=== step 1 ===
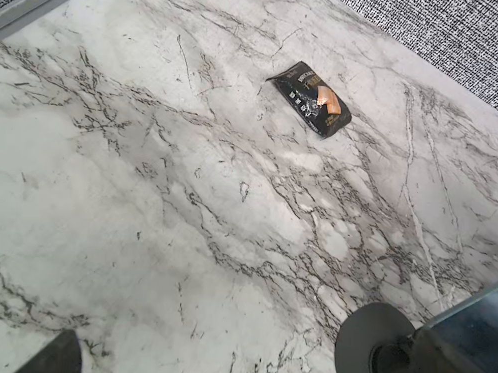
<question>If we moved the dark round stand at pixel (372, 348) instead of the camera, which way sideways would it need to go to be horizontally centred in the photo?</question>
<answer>left</answer>
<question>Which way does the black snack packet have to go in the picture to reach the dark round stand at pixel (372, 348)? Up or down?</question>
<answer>down</answer>
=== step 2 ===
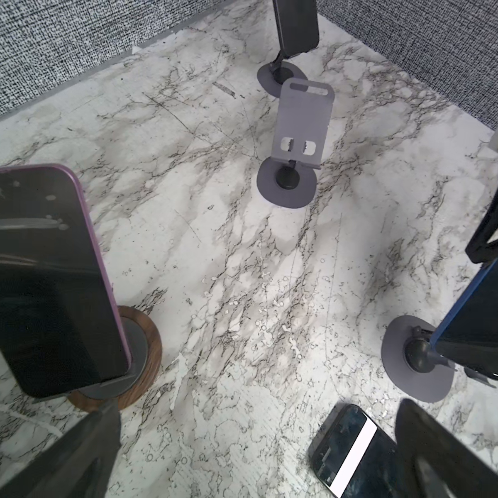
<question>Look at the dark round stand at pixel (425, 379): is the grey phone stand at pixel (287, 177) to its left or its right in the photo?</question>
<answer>left</answer>
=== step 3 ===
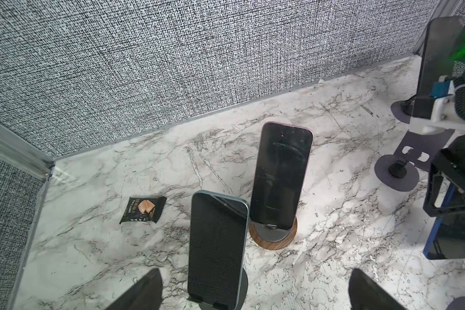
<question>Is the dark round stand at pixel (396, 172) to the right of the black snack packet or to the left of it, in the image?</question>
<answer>right</answer>
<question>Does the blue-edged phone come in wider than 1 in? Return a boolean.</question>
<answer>true</answer>
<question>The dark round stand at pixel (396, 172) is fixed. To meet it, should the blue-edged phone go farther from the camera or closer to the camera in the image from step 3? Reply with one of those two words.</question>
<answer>farther</answer>
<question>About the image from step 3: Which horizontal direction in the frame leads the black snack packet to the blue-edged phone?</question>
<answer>right</answer>
